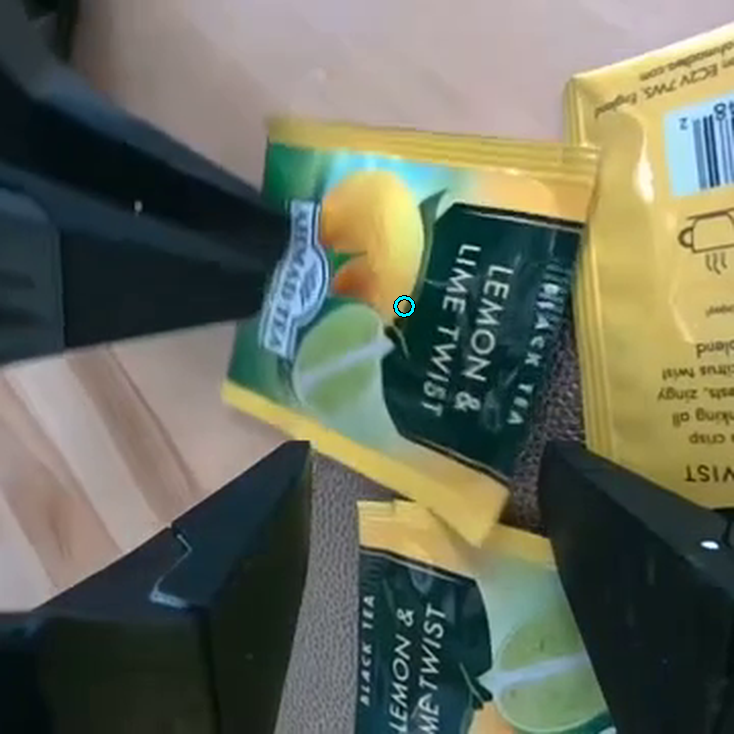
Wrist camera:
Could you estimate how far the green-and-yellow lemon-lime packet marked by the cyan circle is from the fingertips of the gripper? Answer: 3.4 cm
